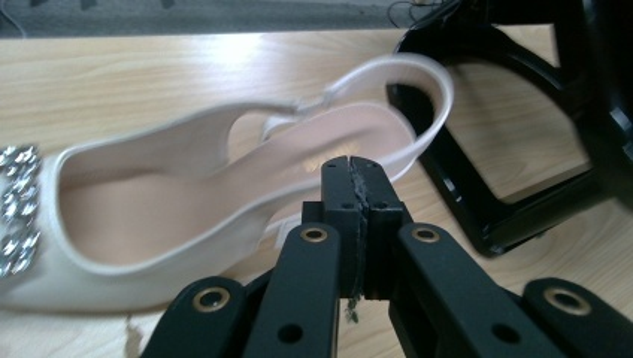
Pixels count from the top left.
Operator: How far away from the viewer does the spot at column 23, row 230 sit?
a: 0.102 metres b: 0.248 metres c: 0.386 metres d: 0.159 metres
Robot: d: 0.159 metres
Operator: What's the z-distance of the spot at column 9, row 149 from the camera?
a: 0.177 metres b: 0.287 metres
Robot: a: 0.177 metres
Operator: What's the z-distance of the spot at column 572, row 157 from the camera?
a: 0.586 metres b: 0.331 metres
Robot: b: 0.331 metres
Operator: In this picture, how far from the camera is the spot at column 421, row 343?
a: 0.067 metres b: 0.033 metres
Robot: a: 0.067 metres
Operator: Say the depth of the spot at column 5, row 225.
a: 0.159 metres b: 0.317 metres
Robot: a: 0.159 metres
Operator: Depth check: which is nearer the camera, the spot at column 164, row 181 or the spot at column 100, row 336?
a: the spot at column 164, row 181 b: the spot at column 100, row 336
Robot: b: the spot at column 100, row 336
